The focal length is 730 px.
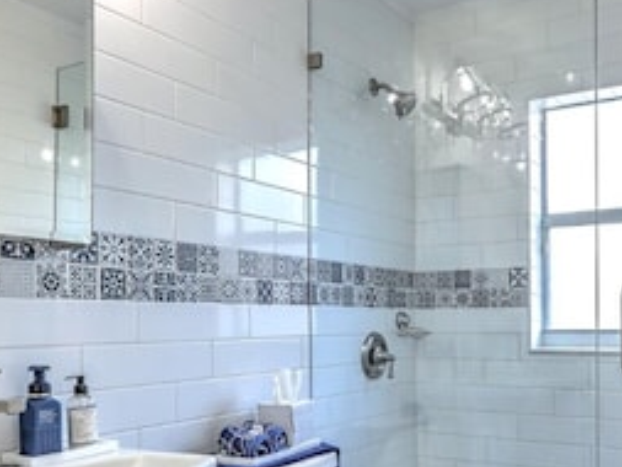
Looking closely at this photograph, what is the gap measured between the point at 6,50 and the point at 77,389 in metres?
0.69

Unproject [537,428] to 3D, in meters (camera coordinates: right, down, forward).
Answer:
(0.79, 0.68, 2.42)

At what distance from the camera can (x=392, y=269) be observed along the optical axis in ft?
8.81

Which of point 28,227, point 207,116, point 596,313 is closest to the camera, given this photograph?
point 28,227

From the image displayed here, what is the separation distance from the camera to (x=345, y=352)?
2.45 m

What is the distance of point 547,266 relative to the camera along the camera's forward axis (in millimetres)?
2525

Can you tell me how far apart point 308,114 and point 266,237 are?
0.48 meters

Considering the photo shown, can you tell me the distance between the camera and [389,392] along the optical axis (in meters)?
2.59

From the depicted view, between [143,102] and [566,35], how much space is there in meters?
1.52

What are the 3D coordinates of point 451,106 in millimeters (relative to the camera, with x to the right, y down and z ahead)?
(524, -455, 2744)

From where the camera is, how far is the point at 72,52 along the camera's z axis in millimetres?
1685

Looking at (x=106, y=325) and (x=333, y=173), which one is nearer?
(x=106, y=325)

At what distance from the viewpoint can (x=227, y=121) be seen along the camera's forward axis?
6.90 ft

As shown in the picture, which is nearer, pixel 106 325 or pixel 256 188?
pixel 106 325

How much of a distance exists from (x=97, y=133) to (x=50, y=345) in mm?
483

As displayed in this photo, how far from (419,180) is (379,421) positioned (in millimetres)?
902

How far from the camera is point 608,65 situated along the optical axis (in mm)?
2504

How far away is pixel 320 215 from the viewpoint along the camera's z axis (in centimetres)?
244

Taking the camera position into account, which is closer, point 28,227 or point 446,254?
point 28,227

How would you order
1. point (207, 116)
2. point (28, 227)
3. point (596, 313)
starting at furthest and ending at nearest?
point (596, 313)
point (207, 116)
point (28, 227)

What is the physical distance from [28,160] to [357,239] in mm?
1241

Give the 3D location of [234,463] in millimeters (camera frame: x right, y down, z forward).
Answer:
(-182, 561, 1752)

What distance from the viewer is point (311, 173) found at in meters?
2.42
